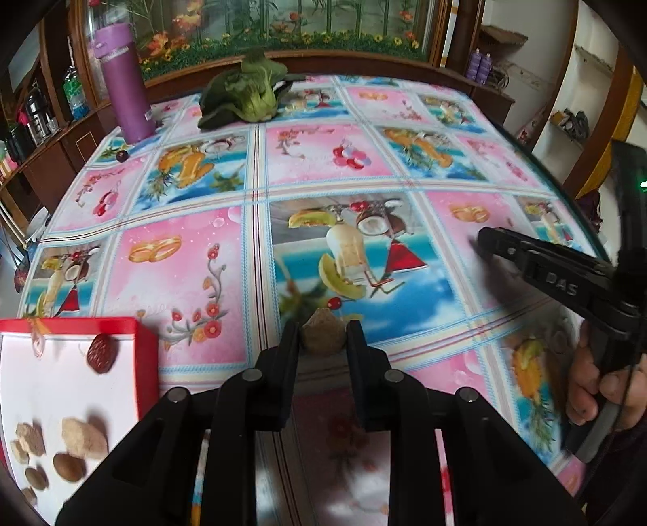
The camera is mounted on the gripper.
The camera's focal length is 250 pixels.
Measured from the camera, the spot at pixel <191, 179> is 21.8 centimeters away.
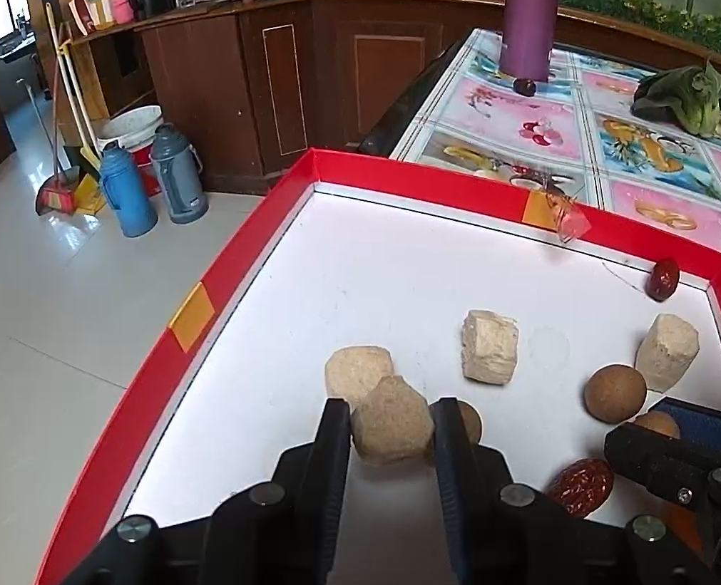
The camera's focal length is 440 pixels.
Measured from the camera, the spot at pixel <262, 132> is 143.2 centimeters away.
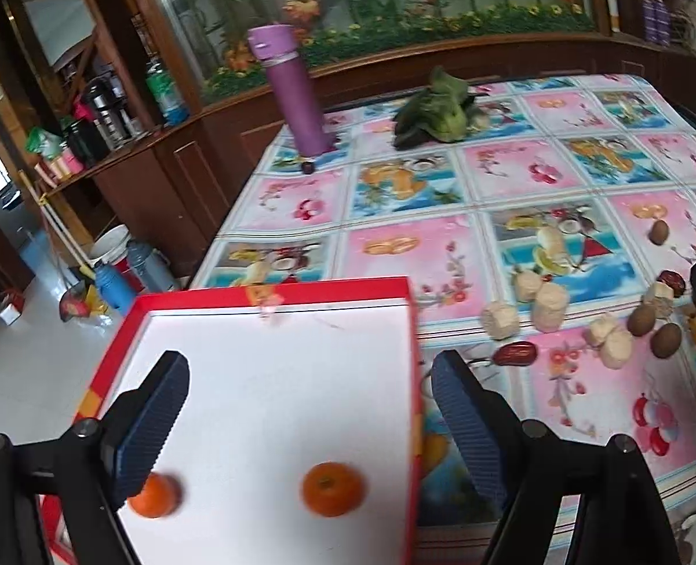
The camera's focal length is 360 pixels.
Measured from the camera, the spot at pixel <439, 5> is 100.5 centimeters away.
